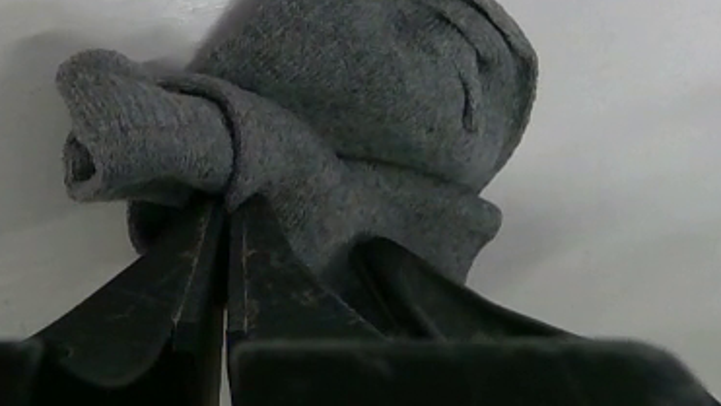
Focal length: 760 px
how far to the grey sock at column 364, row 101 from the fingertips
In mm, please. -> 34 mm
